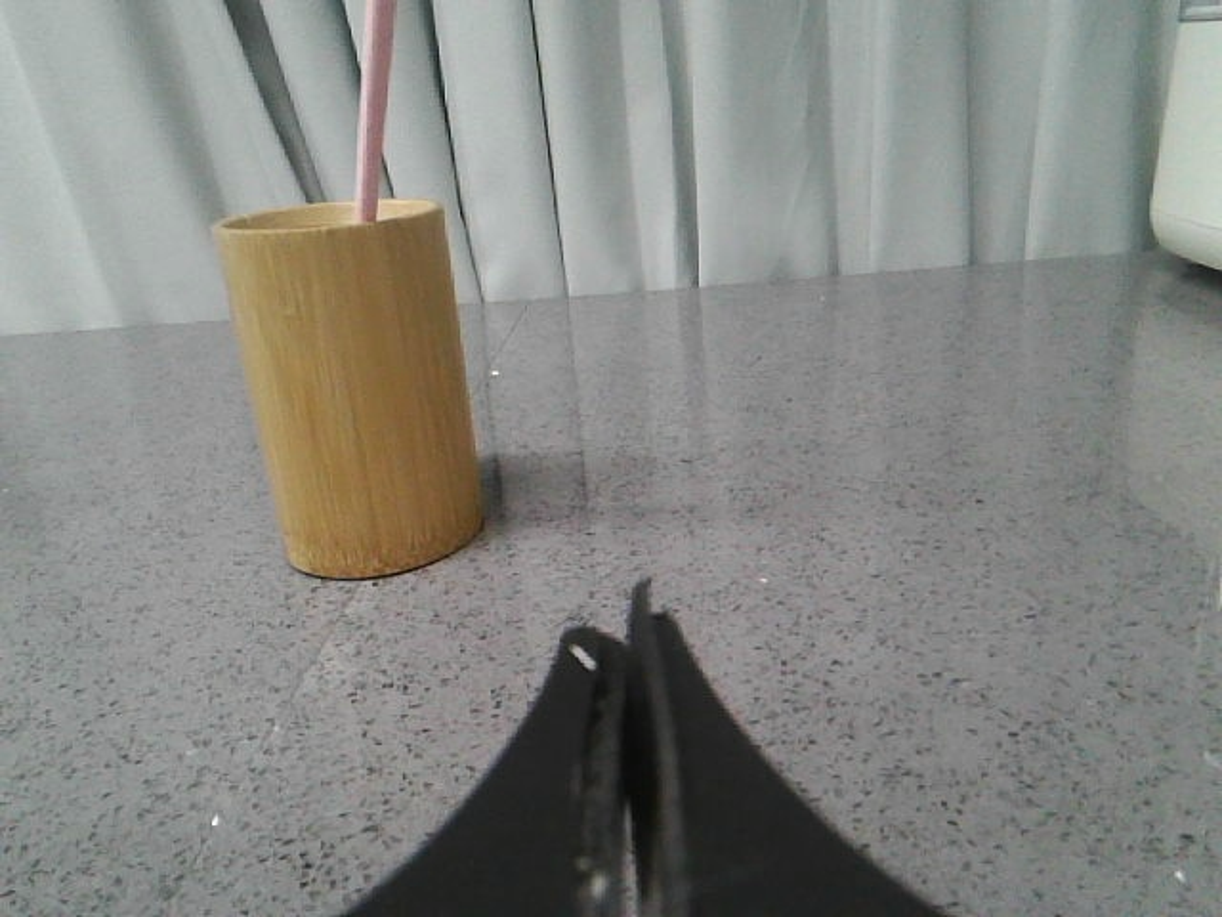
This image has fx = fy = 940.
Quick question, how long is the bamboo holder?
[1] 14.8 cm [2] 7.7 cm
1
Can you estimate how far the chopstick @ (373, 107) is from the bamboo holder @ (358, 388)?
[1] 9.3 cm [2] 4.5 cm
1
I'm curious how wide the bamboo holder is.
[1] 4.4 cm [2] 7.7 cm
2
